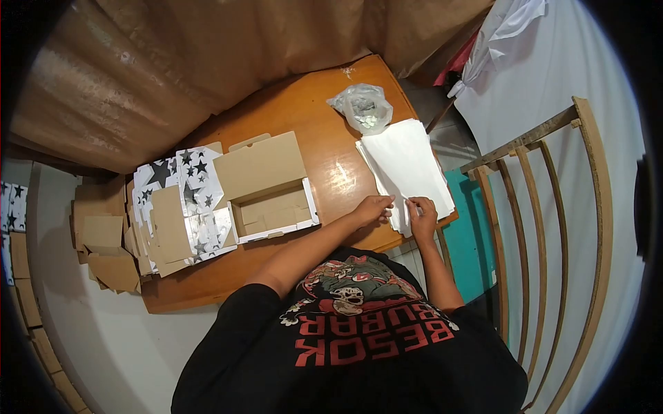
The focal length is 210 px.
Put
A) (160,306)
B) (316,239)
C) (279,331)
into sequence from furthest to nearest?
(160,306)
(316,239)
(279,331)

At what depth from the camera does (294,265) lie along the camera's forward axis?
1.290 feet

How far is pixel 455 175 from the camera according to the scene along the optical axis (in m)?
0.84

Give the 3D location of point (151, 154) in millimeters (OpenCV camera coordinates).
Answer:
(-703, -215, 623)

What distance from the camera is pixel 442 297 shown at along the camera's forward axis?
16.69 inches

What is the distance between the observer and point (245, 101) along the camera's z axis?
0.81 metres

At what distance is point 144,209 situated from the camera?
58.7cm

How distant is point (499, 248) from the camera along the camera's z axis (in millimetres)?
613

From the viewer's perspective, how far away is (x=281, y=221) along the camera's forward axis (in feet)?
2.37

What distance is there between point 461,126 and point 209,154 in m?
1.82

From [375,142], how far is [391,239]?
33.3cm

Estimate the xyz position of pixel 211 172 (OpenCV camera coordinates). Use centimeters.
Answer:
(-44.0, -13.6, 73.1)

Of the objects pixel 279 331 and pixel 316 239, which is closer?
pixel 279 331

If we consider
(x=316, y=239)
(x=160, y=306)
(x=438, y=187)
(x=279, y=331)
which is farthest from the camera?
(x=160, y=306)

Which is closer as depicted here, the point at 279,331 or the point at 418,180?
the point at 279,331

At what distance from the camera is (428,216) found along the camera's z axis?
1.741 feet

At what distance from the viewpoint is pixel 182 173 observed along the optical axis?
0.68 meters

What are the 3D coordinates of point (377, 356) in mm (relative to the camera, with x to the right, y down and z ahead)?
(54, 154, 177)

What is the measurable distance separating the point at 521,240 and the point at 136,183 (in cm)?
161.9

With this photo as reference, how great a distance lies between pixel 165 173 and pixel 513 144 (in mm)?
1245

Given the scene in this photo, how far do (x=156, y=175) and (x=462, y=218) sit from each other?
1296 mm

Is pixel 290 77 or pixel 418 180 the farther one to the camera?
pixel 290 77

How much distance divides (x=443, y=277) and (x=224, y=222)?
2.393 ft
